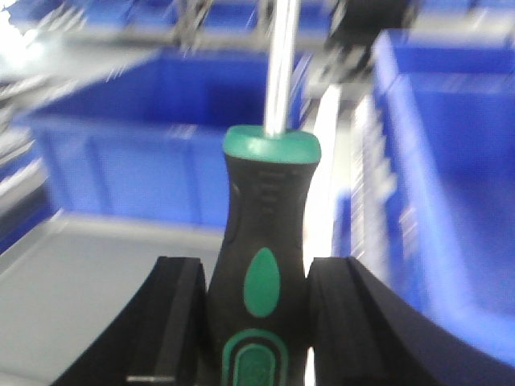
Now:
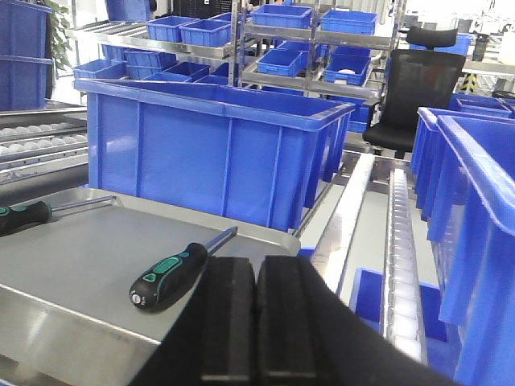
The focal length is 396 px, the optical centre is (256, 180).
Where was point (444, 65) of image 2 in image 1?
out of view
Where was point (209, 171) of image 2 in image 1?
[175, 187]
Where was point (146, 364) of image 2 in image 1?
on the gripper
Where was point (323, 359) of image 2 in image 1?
on the gripper
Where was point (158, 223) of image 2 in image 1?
[137, 246]
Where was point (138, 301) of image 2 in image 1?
hidden
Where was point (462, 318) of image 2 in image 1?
hidden
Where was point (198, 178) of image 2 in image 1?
[165, 194]
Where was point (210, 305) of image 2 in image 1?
on the gripper
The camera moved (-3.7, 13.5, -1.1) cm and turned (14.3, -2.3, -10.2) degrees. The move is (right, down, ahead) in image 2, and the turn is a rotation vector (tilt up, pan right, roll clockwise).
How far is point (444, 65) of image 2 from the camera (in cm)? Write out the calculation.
In image 1: out of view, so can't triangulate
Depth by eye: about 265.7 cm
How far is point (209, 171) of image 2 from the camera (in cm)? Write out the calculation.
In image 1: (175, 187)
Lens distortion: small
Corrected for the turn = (175, 187) rotated by (-14.3, 2.3, 10.2) degrees = (180, 274)
Parallax in y = 274 - 171 = 103 px
Pixels from centre = 274 - 180 = 94 px
Depth = (focal length * move down - pixels from centre * move ahead) / parallax = (396 * 13.5 - 94 * (-1.1)) / 103 = (5346 - (-103.4)) / 103 = 5449.4 / 103 = 52.9 cm
